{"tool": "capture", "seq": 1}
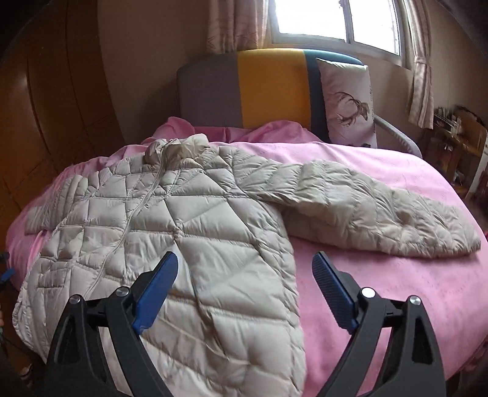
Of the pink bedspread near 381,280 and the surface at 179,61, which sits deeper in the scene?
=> surface at 179,61
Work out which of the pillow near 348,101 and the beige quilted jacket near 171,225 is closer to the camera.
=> beige quilted jacket
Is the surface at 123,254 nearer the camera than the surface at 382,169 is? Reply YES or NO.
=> YES
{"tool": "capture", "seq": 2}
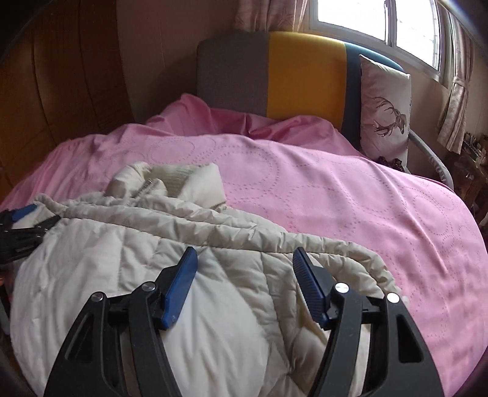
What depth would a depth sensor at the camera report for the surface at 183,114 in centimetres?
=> 76.0
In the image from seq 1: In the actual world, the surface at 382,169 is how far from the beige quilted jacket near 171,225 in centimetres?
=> 48.5
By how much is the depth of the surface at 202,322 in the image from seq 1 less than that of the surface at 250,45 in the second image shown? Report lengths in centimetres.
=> 53.0
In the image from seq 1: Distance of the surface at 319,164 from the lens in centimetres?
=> 30.8
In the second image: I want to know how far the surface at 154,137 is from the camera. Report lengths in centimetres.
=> 43.1
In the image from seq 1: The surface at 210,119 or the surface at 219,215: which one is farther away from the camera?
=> surface at 210,119
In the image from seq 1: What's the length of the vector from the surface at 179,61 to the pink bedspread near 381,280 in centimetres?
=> 156.7
